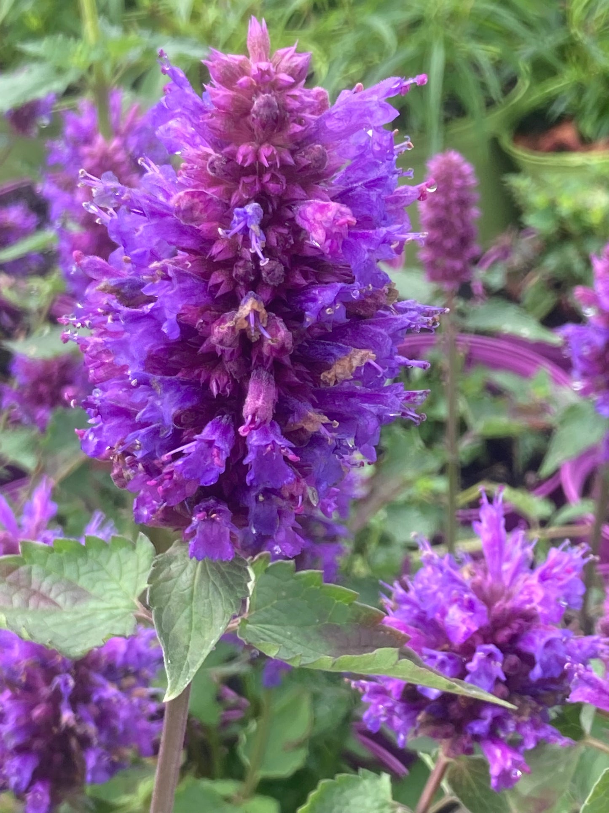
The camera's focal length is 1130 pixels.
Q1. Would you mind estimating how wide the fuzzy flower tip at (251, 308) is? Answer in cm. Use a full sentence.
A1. The fuzzy flower tip at (251, 308) has a width of 5.3 cm.

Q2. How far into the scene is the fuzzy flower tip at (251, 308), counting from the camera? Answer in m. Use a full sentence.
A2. From the lens, the fuzzy flower tip at (251, 308) is about 0.169 m away.

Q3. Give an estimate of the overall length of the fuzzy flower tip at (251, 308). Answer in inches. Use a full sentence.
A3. The longest measurement of the fuzzy flower tip at (251, 308) is around 3.1 in.

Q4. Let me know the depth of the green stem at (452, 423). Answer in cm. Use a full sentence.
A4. The distance between the lens and the green stem at (452, 423) is 31.6 cm.

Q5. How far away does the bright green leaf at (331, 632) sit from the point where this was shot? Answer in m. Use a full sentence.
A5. The bright green leaf at (331, 632) is at a depth of 0.184 m.

